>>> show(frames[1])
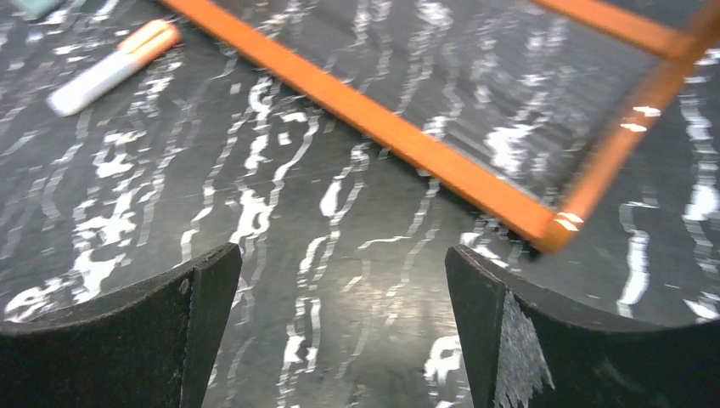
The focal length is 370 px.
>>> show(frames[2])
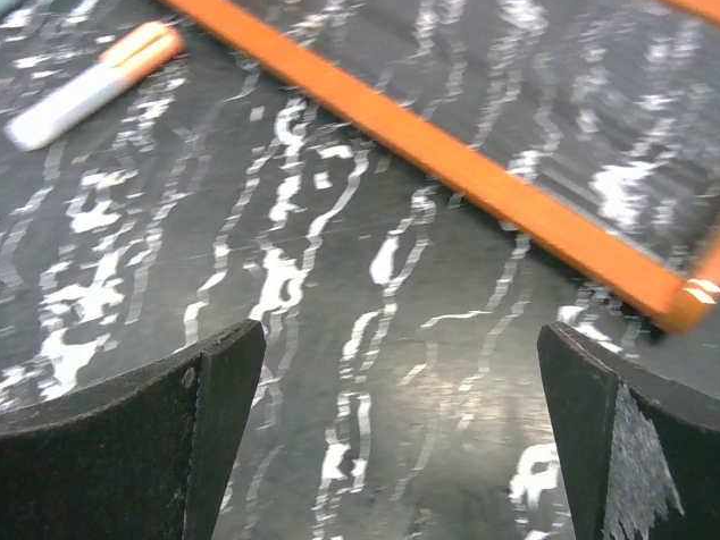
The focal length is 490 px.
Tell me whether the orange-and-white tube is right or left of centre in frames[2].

left

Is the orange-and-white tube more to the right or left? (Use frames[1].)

left

